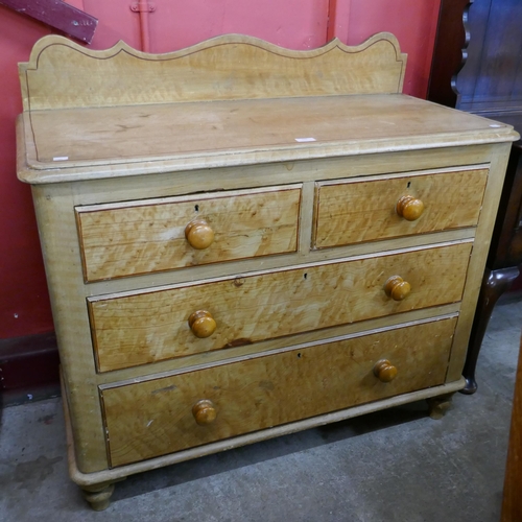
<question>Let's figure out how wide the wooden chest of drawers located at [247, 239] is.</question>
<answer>Roughly 1.00 m.</answer>
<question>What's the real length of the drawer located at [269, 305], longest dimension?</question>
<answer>It comes to about 0.84 m.</answer>
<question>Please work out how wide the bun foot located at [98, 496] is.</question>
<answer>Around 0.06 m across.</answer>
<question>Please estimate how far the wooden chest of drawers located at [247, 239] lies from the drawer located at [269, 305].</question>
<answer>Approximately 0.18 m.</answer>
